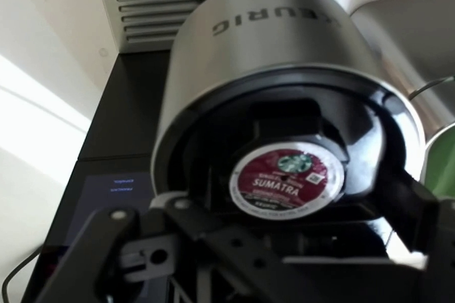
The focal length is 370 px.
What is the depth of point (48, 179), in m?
0.587
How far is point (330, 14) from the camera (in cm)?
17.0
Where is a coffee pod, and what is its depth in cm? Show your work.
Position in the image: (286, 180)
Endpoints: (229, 185), (343, 176)
Apparent span = √((343 − 229)² + (185 − 176)²) = 114 px
Physical span ≈ 5.0 cm
Distance from the camera = focal length × physical span ÷ apparent span = 370 × 5.0 ÷ 114 = 16.2 cm
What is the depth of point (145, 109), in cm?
32.1
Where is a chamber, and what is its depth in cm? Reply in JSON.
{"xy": [287, 127], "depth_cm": 14.8}
